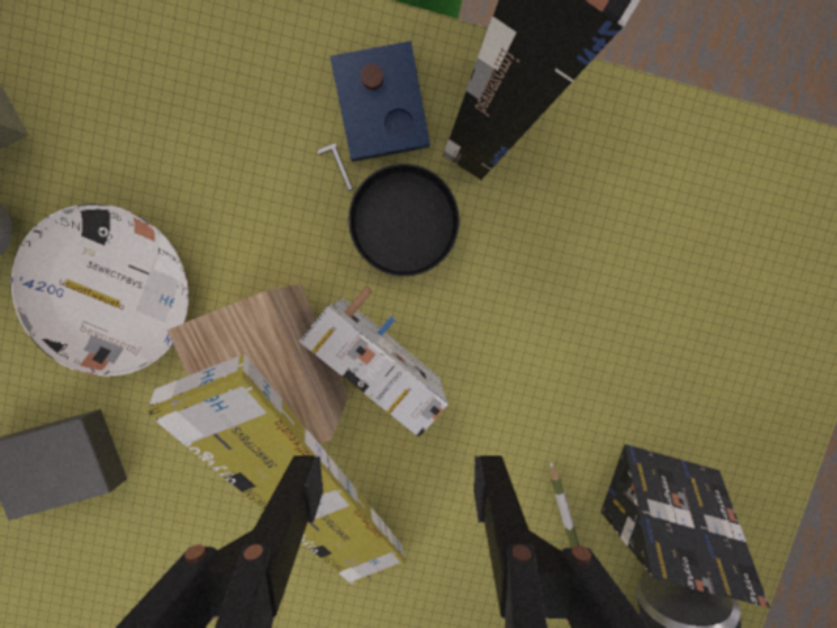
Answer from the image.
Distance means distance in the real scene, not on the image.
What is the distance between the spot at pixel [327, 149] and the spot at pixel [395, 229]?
8 cm.

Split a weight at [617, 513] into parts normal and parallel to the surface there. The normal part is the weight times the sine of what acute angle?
0°.

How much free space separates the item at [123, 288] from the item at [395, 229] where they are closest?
13 cm.

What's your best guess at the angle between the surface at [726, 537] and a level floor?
51°.

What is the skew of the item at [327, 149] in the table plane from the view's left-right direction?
68°.

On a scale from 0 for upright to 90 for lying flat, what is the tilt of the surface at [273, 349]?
90°.

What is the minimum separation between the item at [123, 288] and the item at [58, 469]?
3 cm.

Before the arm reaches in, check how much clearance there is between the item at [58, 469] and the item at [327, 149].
28 cm.

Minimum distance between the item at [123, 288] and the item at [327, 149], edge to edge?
13 cm.

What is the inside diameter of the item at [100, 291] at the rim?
13 cm.

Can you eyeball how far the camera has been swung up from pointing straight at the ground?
7°.

